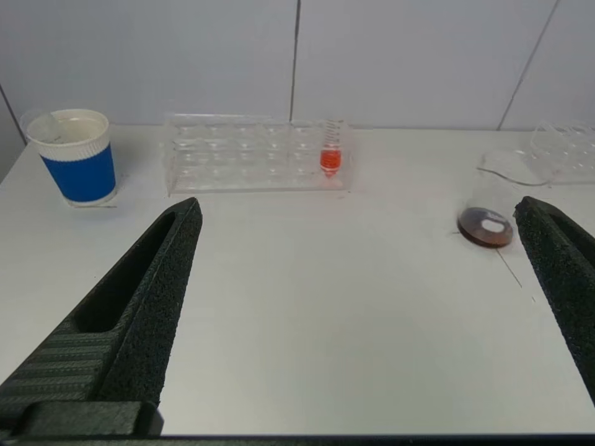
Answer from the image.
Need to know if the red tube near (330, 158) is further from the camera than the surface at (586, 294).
yes
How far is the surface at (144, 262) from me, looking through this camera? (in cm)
9.6 centimeters
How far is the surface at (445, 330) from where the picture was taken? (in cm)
39.7 centimeters
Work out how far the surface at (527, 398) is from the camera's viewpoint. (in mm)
345 millimeters
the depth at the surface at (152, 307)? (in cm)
8.8 centimeters
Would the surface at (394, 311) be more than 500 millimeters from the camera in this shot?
no
